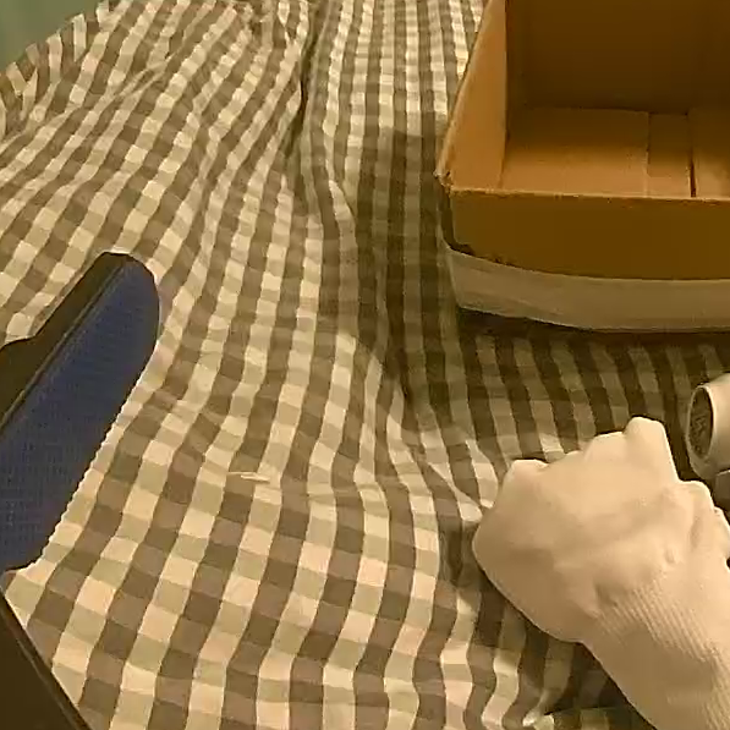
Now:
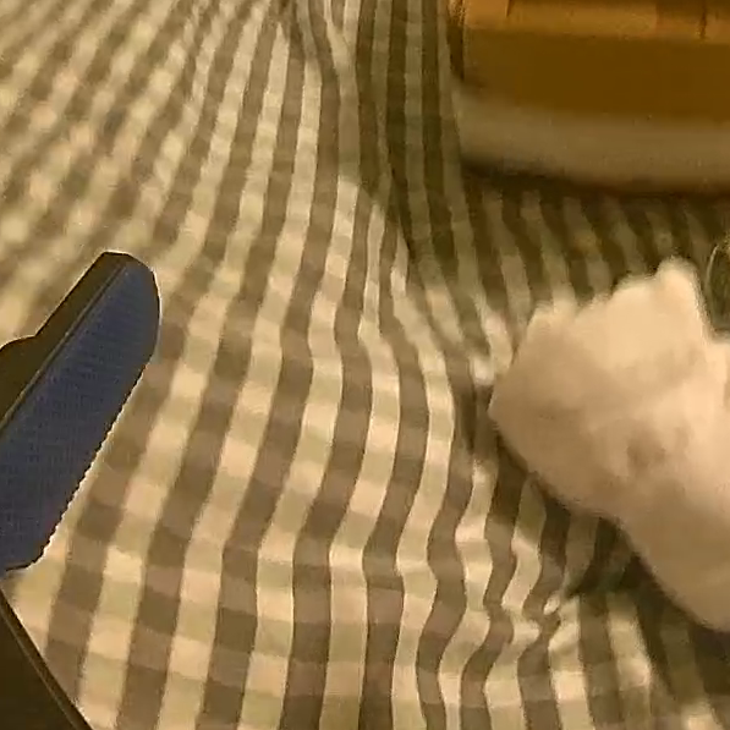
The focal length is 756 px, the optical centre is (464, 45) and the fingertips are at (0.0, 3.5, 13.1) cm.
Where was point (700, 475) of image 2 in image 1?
[662, 610]
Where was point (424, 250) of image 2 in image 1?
[419, 394]
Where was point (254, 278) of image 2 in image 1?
[258, 428]
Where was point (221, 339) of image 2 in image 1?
[227, 484]
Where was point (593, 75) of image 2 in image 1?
[577, 236]
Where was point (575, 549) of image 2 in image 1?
[552, 671]
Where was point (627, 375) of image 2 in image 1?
[597, 522]
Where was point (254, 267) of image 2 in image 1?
[258, 417]
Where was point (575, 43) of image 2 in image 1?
[561, 203]
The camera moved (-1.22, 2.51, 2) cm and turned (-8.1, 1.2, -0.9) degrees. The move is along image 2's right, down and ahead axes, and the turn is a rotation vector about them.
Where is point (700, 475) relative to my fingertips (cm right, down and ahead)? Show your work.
Match in image 1: (662, 610)
Lens distortion: too large to triangulate
Depth by eye ≈ 18.2 cm
Right of the camera ≈ 6.7 cm
Down from the camera ≈ 12.2 cm
From the fingertips = (right, down, depth) - fingertips = (6.7, 12.2, 18.2) - (0.0, 3.5, 13.1) = (6.7, 8.7, 5.1) cm
Is that point where the fingertips would close? no
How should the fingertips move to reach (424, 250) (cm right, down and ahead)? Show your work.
Match in image 1: (419, 394)
Lens distortion: too large to triangulate
Depth by eye ≈ 32.5 cm
Right of the camera ≈ -1.7 cm
Down from the camera ≈ 9.1 cm
From the fingertips = (right, down, depth) - fingertips = (-1.7, 9.1, 32.5) - (0.0, 3.5, 13.1) = (-1.7, 5.6, 19.4) cm
Is that point where the fingertips would close? no
